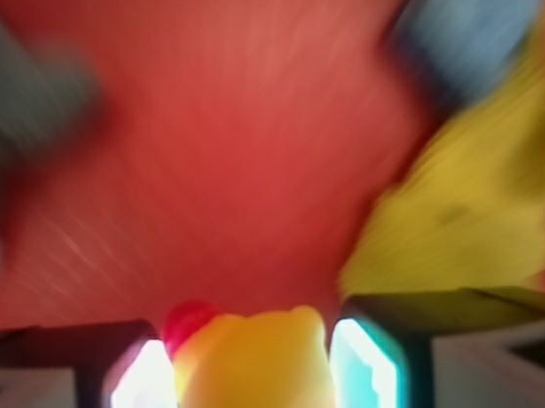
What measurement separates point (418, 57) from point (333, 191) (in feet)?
0.139

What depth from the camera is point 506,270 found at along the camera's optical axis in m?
0.084

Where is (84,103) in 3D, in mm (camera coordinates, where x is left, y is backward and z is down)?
(51, -85, -28)

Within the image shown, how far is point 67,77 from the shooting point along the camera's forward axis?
83 millimetres

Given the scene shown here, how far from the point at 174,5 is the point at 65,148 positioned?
5.1 centimetres

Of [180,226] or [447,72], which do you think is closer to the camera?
[447,72]

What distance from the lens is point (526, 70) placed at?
0.079m

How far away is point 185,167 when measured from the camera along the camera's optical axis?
0.313 ft

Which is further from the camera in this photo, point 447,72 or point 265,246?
point 265,246

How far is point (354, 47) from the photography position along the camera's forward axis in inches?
3.51

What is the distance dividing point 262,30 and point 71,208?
77 mm

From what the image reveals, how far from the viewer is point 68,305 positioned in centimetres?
10.6

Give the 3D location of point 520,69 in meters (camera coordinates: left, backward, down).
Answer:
(-0.062, -0.079, -0.034)

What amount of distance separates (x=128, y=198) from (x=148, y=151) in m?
0.016

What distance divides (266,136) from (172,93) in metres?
0.029

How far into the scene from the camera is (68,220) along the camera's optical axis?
9.7cm

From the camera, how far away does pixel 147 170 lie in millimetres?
95

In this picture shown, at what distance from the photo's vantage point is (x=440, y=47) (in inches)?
2.97

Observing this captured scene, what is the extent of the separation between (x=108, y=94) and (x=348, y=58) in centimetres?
6.7

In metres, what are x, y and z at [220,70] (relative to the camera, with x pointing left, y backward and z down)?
(0.014, -0.088, -0.037)
